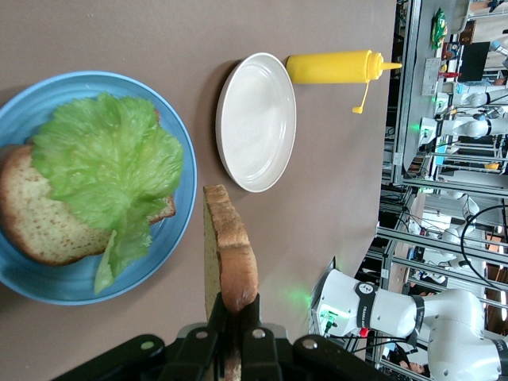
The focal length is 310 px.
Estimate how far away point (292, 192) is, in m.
0.649
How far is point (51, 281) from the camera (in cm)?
25.8
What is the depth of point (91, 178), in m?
0.254
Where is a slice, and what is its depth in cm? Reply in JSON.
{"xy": [37, 224], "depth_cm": 23.4}
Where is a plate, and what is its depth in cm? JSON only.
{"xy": [256, 110], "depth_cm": 47.8}
